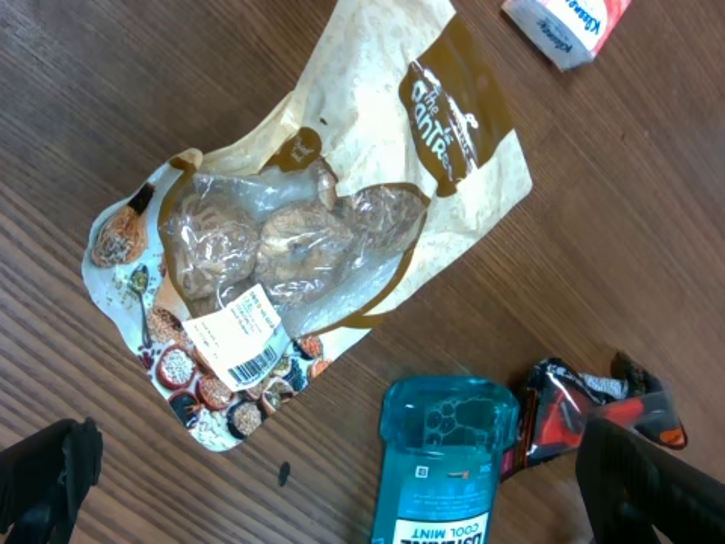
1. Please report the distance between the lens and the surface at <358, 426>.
10.8 inches
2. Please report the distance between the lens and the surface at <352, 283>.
9.6 inches
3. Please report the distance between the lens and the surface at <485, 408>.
10.7 inches
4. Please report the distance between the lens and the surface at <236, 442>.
9.5 inches
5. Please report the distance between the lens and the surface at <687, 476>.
2.8 inches
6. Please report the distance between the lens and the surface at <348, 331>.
10.3 inches
